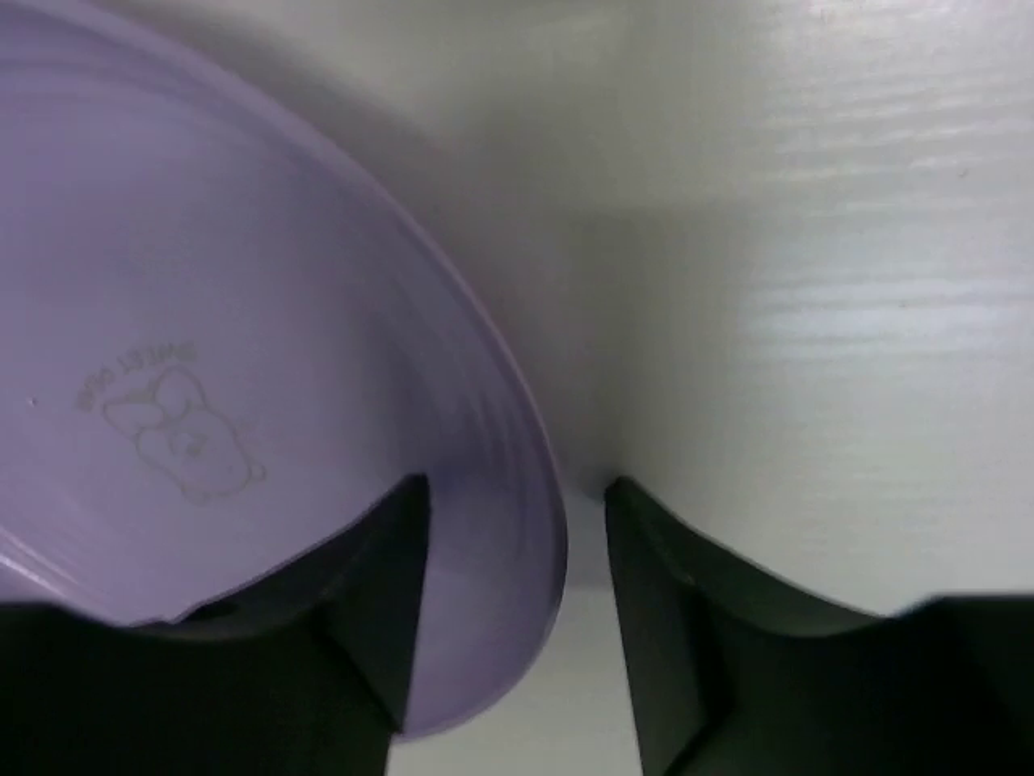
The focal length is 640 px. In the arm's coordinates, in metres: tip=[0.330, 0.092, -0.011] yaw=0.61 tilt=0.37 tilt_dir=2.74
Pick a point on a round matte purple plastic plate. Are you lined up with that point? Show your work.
Round matte purple plastic plate: at (243, 346)
Where the gripper would land: (516, 488)
Offset right in the picture ≈ -0.063 m
Offset up in the picture ≈ 0.031 m
Picture right, in the arm's axes = (cos(yaw), sin(yaw)) = (cos(0.61), sin(0.61)) = (0.820, 0.573)
Picture up, in the arm's axes = (-sin(yaw), cos(yaw)) = (-0.573, 0.820)
Move = offset right · picture right + offset up · picture up = -0.063 · (0.820, 0.573) + 0.031 · (-0.573, 0.820) = (-0.069, -0.011) m
Goal = tip + move = (0.330, 0.092) + (-0.069, -0.011) = (0.261, 0.081) m
Distance to move = √((-0.069)² + (-0.011)²) = 0.070 m
Lined up (within 0.02 m)? 0.070 ≥ 0.02, so no
